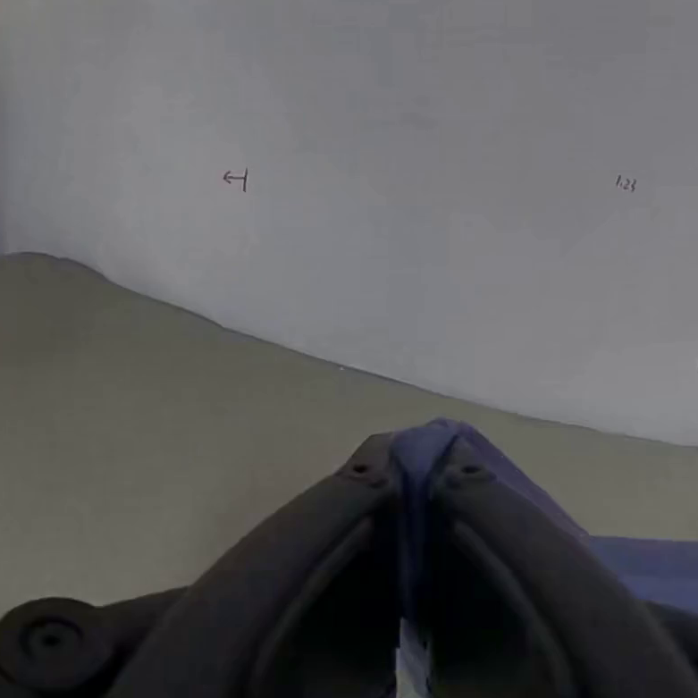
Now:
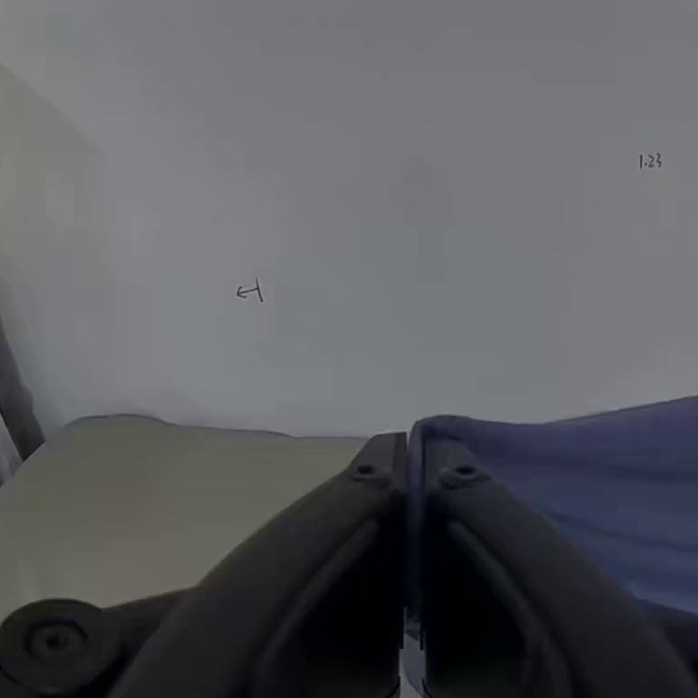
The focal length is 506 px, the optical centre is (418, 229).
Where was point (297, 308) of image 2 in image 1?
[274, 209]
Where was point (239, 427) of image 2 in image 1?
[178, 305]
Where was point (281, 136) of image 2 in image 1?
[319, 50]
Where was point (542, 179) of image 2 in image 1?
[529, 168]
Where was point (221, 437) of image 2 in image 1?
[159, 308]
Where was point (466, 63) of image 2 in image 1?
[502, 47]
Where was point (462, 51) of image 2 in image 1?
[502, 36]
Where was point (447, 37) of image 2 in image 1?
[494, 19]
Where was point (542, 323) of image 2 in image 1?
[486, 295]
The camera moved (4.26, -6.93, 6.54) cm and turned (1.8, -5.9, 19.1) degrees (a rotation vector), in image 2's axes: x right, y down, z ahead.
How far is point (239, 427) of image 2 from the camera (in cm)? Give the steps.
In image 1: (178, 305)
Lens distortion: too large to triangulate
Estimated depth ≈ 86.4 cm
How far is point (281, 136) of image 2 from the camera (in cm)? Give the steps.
In image 1: (319, 50)
Lens distortion: too large to triangulate
Estimated depth ≈ 72.0 cm
